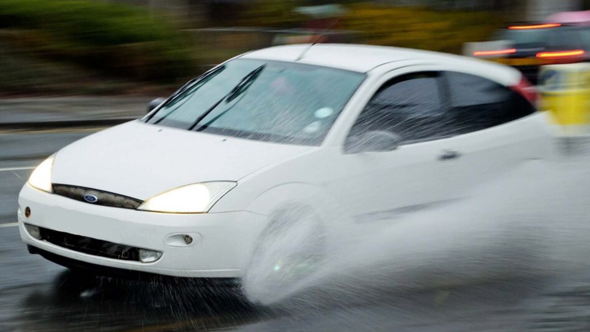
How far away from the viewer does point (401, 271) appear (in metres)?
6.15

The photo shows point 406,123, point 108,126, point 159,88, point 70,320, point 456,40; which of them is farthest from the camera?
point 456,40

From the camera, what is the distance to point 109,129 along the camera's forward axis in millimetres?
6664

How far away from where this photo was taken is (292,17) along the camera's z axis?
937 inches

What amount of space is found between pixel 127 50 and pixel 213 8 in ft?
16.6

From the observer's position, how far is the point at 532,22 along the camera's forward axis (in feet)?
57.6

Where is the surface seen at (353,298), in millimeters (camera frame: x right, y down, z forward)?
(339, 774, 5804)

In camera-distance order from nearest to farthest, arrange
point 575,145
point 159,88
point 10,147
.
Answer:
point 575,145
point 10,147
point 159,88

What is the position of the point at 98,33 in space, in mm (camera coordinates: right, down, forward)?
(-3758, -2535, 19071)

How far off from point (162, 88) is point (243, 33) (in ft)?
11.8

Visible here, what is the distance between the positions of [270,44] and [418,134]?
626 inches

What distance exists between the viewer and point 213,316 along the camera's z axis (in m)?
5.48

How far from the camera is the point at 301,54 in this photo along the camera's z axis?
6.85m

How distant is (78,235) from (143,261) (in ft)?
1.40

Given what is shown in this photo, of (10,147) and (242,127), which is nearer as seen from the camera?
(242,127)

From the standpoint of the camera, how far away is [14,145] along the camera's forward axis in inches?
504

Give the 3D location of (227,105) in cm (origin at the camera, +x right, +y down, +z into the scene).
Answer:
(-44, -39, 651)

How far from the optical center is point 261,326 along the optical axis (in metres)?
5.30

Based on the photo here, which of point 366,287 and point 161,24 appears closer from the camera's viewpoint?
point 366,287

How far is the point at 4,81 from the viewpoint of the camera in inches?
690

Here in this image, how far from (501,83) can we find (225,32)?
50.1 feet

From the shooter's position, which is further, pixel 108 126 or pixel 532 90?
pixel 108 126

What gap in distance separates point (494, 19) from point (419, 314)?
2058 cm
